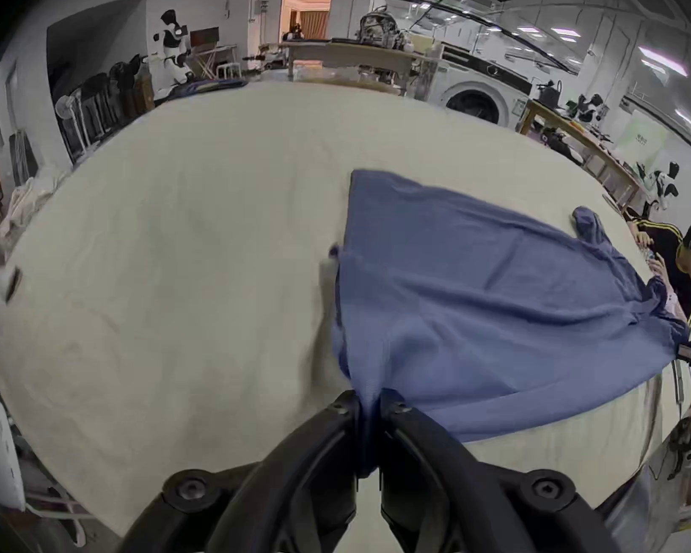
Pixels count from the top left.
estimated depth of point x=511, y=339 = 17.3 cm
point x=312, y=75 distance from lens = 143.7 cm
point x=454, y=115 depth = 67.1 cm
point x=484, y=378 z distance from camera = 15.3 cm
true distance point x=452, y=331 to point x=273, y=147 = 36.1 cm
estimated depth of point x=452, y=331 = 16.9 cm
point x=273, y=147 distance to camera = 34.1 cm
point x=507, y=203–point x=312, y=75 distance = 187.8 cm
